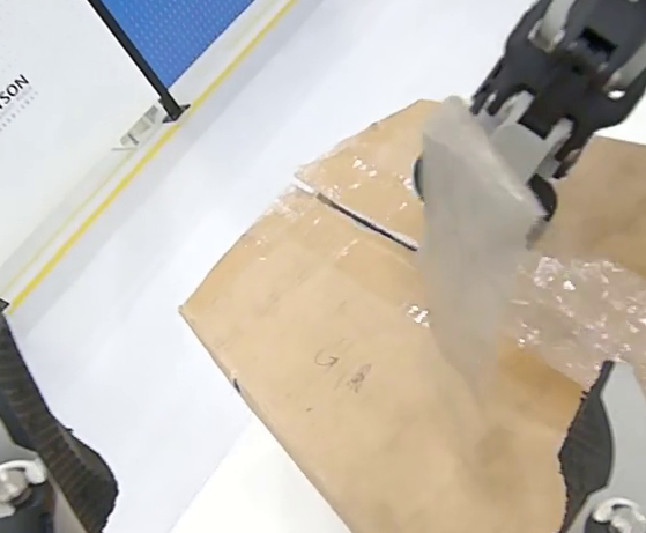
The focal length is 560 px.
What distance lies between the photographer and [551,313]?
0.235 m

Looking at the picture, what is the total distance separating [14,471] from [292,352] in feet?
0.739

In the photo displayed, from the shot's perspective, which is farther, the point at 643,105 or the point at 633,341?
the point at 643,105

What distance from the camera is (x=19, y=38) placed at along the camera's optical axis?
2.528 m

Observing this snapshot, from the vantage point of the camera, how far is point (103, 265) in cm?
234.8

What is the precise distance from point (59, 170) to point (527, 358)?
2.901 metres

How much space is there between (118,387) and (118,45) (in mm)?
1957

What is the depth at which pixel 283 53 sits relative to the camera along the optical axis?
3048mm

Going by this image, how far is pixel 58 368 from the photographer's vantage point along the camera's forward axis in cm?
195.1

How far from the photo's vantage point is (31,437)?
0.275ft

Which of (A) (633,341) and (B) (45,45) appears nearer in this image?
(A) (633,341)

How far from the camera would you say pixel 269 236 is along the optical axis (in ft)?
1.243

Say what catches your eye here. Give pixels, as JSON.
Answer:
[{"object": "tape strip", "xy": [469, 259]}]

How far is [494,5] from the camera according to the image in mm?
2280

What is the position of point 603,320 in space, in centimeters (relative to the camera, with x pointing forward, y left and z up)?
(22.1, -11.2, -2.1)

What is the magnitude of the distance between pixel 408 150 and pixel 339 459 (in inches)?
8.41

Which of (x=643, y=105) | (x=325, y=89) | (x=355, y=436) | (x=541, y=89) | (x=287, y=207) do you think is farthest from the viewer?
(x=325, y=89)

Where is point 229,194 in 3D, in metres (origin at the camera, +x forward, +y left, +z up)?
(2.234, 0.370, 0.280)
